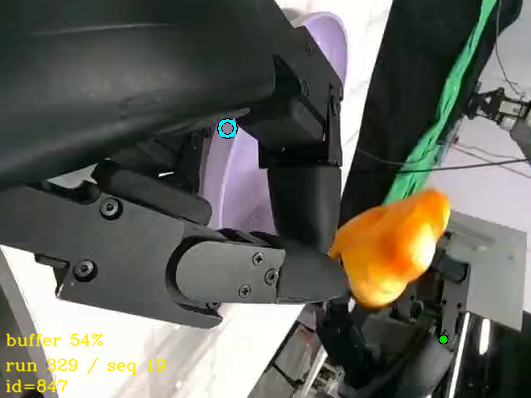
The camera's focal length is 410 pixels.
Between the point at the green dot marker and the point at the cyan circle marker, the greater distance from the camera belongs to the point at the green dot marker.
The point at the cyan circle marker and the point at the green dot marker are 21.6 centimetres apart.
